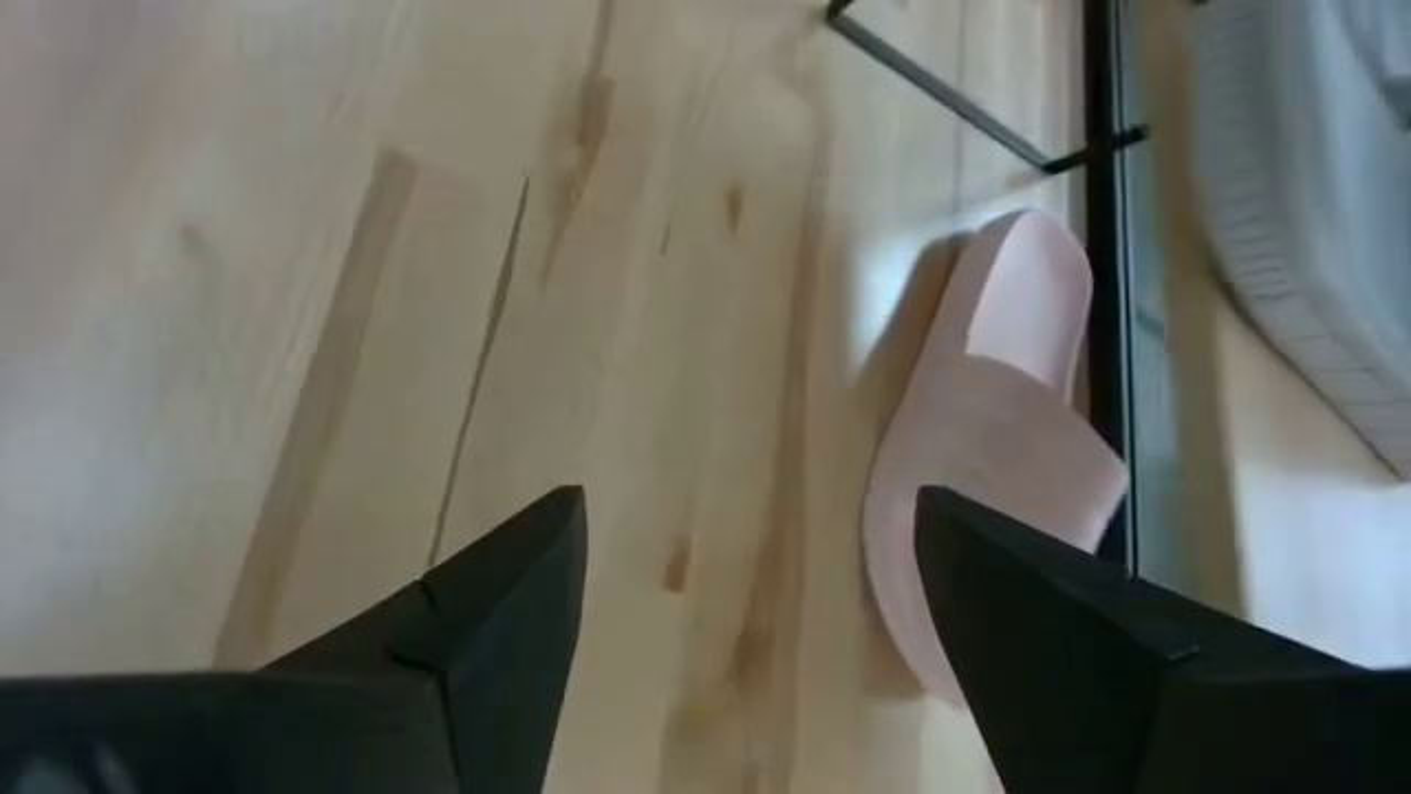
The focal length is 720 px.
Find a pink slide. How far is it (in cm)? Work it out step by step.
Position in the image: (993, 437)
Endpoints: (895, 415), (1115, 505)
Apparent size = √((1115 - 895)² + (505 - 415)²) = 238 px
Real size ≈ 10.0 cm
Distance = focal length · real size / apparent size = 720 · 10.0 / 238 = 30.3 cm
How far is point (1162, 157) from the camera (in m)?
0.194
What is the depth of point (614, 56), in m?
0.270
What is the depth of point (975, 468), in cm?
28.9
